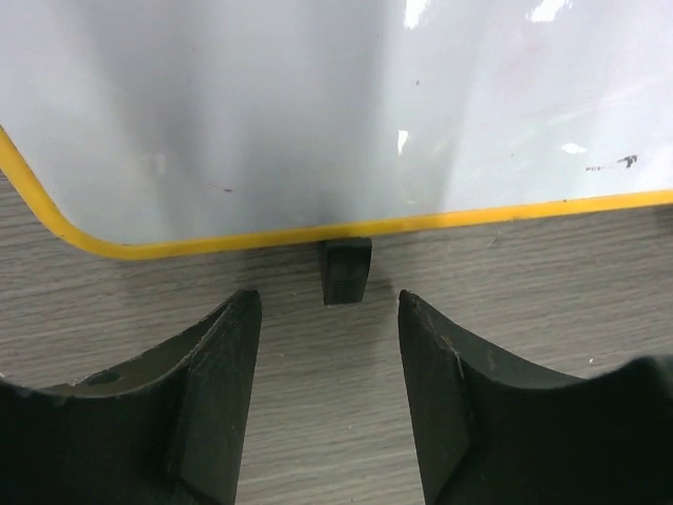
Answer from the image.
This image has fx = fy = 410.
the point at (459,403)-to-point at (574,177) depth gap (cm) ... 4.2
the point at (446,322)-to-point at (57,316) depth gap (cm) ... 2.9
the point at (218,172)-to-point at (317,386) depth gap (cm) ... 5.7
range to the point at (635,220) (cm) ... 16.6
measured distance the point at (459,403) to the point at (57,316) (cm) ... 13.8
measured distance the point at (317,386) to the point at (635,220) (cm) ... 14.5
